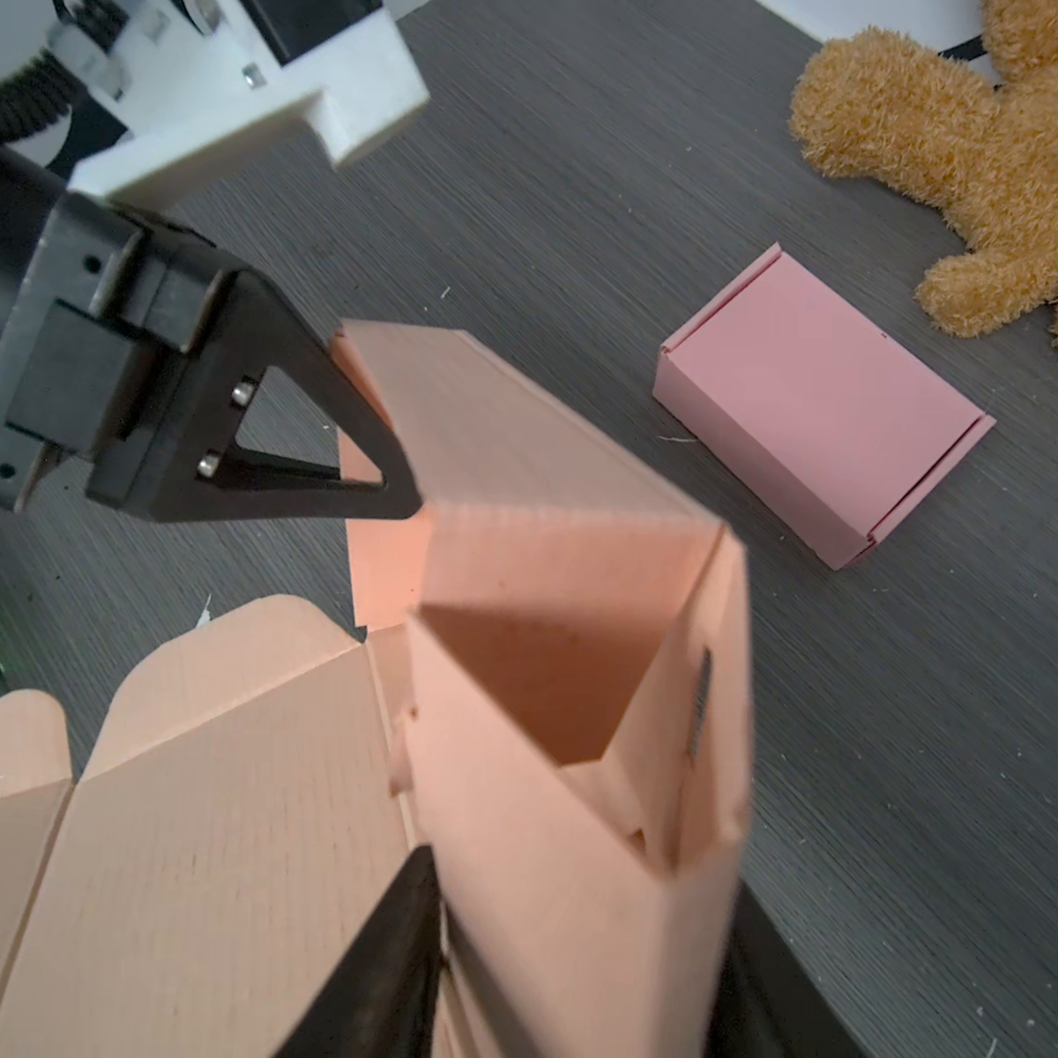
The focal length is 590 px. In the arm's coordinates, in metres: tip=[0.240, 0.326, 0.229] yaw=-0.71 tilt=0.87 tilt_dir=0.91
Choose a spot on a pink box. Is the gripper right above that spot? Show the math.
Pink box: pixel (802, 394)
Spot straight below the gripper: (588, 826)
Error right in the image ≈ 0.124 m
Error up in the image ≈ 0.201 m
Image right, in the arm's axes = (cos(yaw), sin(yaw)) = (cos(-0.71), sin(-0.71)) = (0.758, -0.652)
Image up, in the arm's axes = (-sin(yaw), cos(yaw)) = (0.652, 0.758)
Move = error right × image right + error up × image up = 0.124 × (0.758, -0.652) + 0.201 × (0.652, 0.758) = (0.225, 0.072) m
New position = tip + move = (0.240, 0.326) + (0.225, 0.072) = (0.465, 0.398) m
Distance to move = √(0.225² + 0.072²) = 0.236 m
Lined up (within 0.02 m)? 0.236 ≥ 0.02, so no
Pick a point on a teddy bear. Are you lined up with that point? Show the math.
Teddy bear: pixel (1049, 163)
Spot straight below the gripper: (588, 826)
Error right in the image ≈ 0.276 m
Error up in the image ≈ 0.324 m
Image right, in the arm's axes = (cos(yaw), sin(yaw)) = (cos(-0.71), sin(-0.71)) = (0.758, -0.652)
Image up, in the arm's axes = (-sin(yaw), cos(yaw)) = (0.652, 0.758)
Move = error right × image right + error up × image up = 0.276 × (0.758, -0.652) + 0.324 × (0.652, 0.758) = (0.420, 0.066) m
New position = tip + move = (0.240, 0.326) + (0.420, 0.066) = (0.660, 0.392) m
Distance to move = √(0.420² + 0.066²) = 0.425 m
Lined up (within 0.02 m)? 0.425 ≥ 0.02, so no
